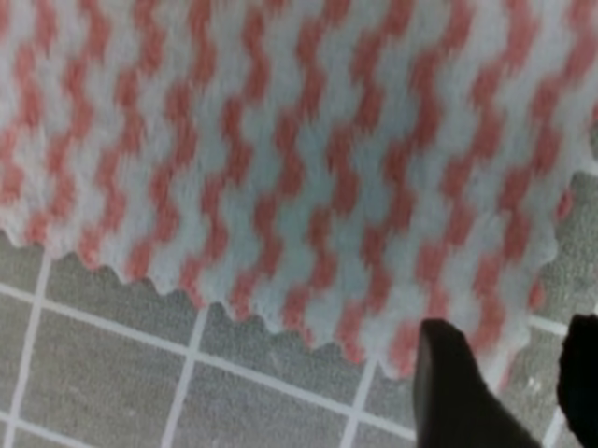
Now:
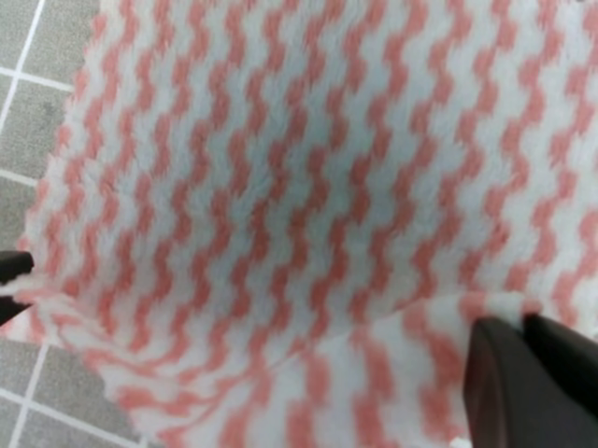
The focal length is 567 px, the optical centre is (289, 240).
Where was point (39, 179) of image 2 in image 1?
out of view
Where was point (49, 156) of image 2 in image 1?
out of view
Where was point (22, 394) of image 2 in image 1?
out of view
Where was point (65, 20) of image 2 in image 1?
out of view
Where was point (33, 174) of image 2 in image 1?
out of view
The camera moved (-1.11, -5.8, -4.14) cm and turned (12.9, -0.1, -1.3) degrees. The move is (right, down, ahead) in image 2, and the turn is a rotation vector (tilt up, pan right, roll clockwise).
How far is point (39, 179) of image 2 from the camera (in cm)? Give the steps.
Same point in image 1: out of view, so can't triangulate
Estimated depth: about 21.6 cm
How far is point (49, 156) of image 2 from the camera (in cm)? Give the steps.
Same point in image 1: out of view, so can't triangulate
Estimated depth: about 21.3 cm
